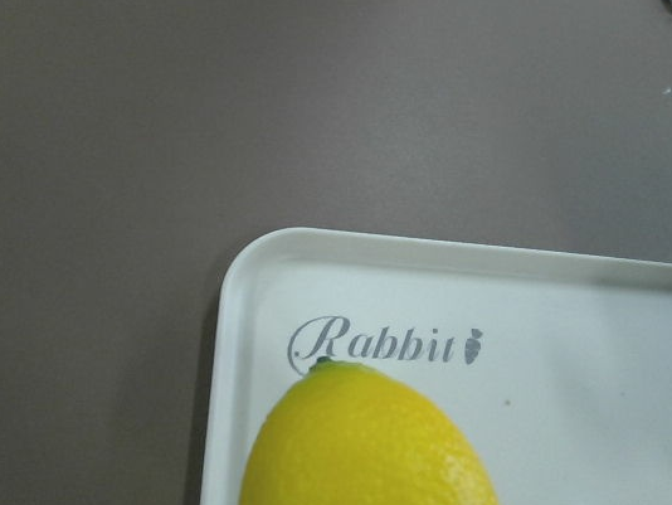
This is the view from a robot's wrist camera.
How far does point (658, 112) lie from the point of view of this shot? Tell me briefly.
Around 36.3 centimeters.
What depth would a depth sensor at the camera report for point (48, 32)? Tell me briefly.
That's 29.1 centimeters.
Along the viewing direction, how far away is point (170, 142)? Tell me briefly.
Depth: 27.7 centimeters.
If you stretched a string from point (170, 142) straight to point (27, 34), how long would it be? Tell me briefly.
Around 9.2 centimeters, point to point.
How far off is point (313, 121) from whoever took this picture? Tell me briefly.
I'd estimate 30.2 centimeters.
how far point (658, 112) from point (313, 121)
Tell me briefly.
approx 22.1 centimeters
